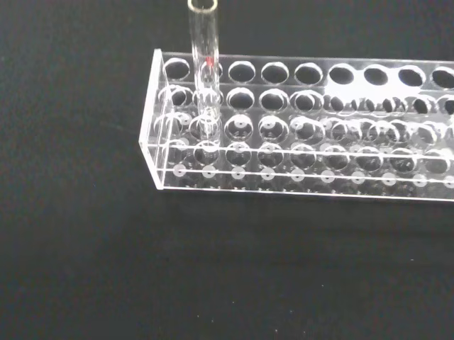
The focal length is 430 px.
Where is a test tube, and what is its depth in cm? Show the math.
Location: (204, 66)
Endpoints: (194, 72), (218, 71)
Apparent size = √((218 - 194)² + (72 - 71)²) = 24 px
Real size ≈ 1.6 cm
Distance from the camera = focal length · real size / apparent size = 430 · 1.6 / 24 = 28.7 cm
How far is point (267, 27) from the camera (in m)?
0.432
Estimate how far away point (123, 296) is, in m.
0.312
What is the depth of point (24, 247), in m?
0.329
